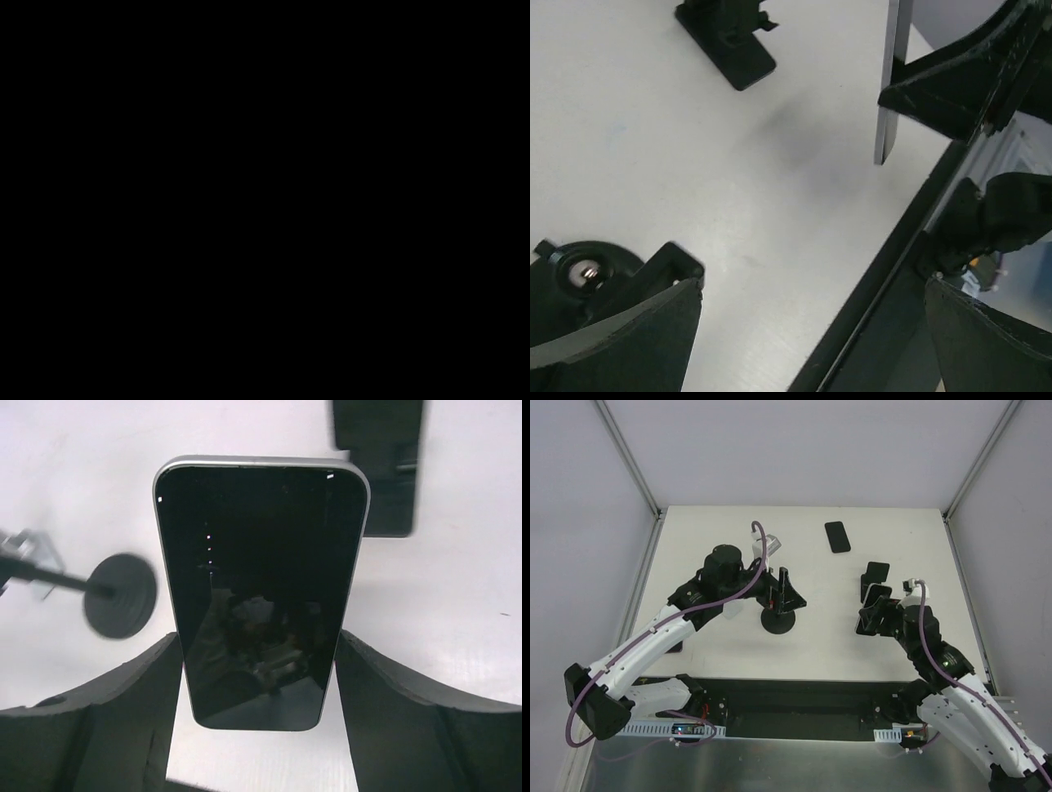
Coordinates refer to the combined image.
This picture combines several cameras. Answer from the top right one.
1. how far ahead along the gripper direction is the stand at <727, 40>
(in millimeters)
345 mm
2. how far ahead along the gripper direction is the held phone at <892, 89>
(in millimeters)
210 mm
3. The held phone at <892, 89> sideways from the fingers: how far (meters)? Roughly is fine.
0.06 m to the right
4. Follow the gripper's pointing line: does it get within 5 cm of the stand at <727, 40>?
No
